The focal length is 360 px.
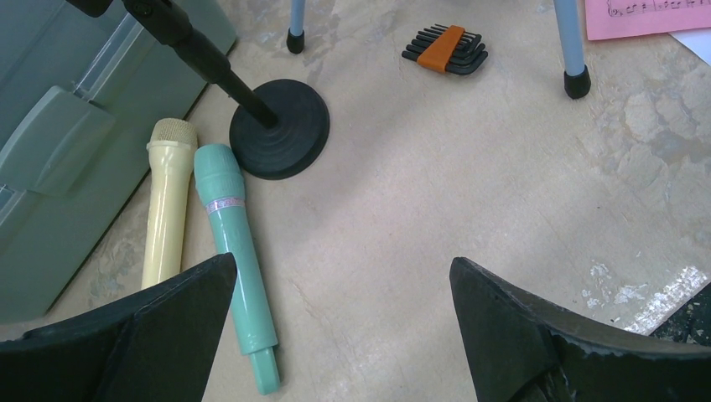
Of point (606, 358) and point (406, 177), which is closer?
point (606, 358)

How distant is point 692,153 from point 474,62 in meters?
0.188

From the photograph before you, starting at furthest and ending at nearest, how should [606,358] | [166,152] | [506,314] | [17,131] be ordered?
[166,152], [17,131], [506,314], [606,358]

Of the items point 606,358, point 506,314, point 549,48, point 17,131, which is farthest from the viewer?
point 549,48

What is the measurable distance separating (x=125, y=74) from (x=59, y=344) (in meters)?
0.342

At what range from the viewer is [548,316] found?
83mm

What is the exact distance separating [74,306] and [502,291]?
0.473m

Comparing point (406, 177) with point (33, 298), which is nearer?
point (406, 177)

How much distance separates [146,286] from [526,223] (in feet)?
1.150

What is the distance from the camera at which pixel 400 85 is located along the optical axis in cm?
36.2

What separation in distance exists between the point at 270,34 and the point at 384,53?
0.145 metres

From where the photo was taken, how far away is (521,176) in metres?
0.311

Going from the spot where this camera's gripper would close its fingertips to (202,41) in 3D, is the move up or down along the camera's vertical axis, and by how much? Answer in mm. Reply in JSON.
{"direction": "up", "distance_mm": 137}

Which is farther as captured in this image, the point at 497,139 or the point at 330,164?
the point at 330,164

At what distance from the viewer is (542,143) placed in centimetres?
31.3

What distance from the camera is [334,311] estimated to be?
12.74 inches

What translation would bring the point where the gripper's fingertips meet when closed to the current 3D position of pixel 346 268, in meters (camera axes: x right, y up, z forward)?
(-0.005, -0.036, 0.182)

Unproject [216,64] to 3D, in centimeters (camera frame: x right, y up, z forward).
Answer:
(-10.6, 10.2, 26.7)

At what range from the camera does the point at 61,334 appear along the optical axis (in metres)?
0.069

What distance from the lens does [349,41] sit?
1.284 ft

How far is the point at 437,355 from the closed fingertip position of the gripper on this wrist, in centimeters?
19.0

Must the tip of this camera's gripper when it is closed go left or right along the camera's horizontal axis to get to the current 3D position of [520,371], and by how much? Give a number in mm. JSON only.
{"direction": "right", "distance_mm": 45}

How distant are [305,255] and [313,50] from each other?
0.741 ft

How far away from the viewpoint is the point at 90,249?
15.72 inches

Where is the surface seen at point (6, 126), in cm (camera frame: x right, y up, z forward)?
(-28.2, 6.0, 28.6)

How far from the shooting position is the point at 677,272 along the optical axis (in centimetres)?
26.6

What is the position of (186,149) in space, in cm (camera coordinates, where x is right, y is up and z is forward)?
(-17.8, 5.4, 37.0)
